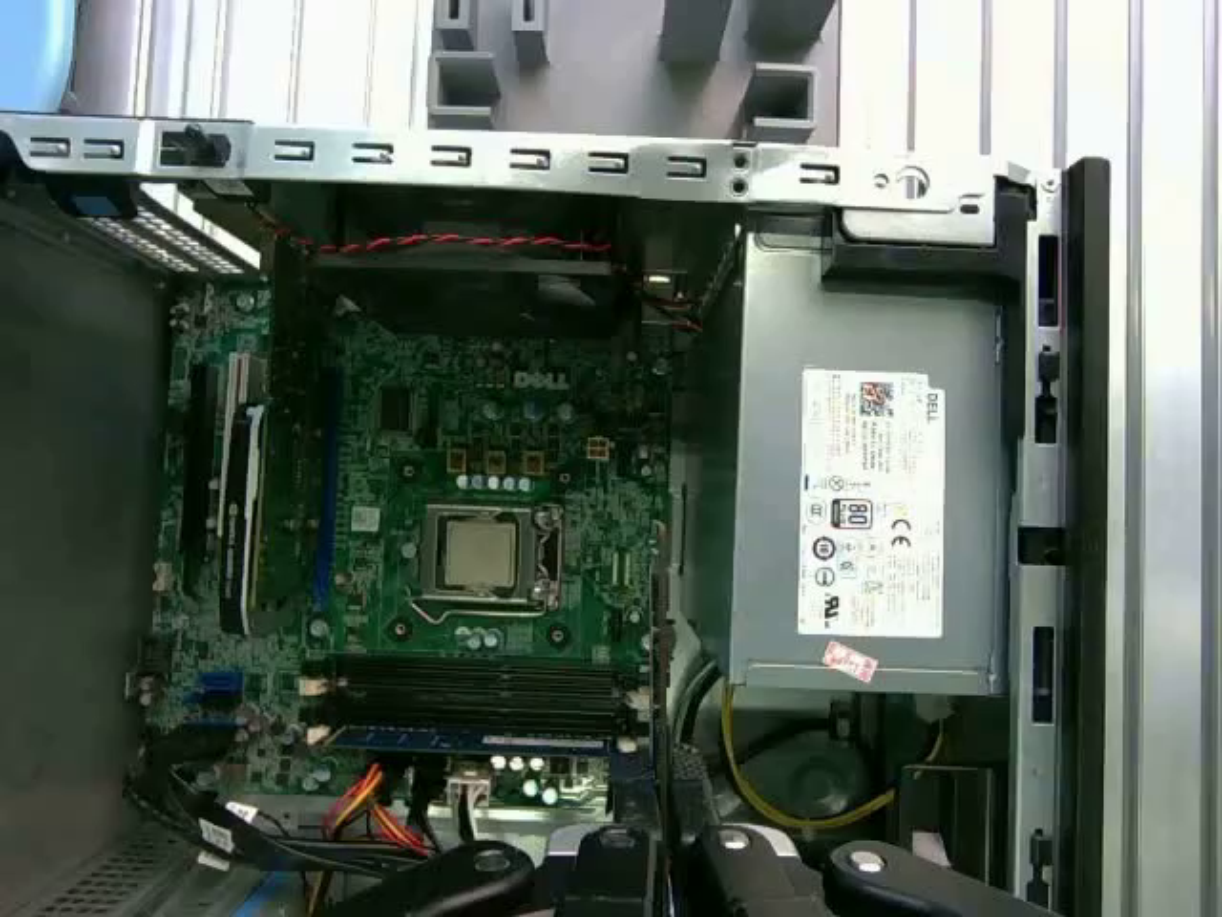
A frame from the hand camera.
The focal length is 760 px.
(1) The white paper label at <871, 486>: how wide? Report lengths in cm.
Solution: 4.2
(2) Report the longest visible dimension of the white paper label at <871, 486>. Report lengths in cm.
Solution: 7.7
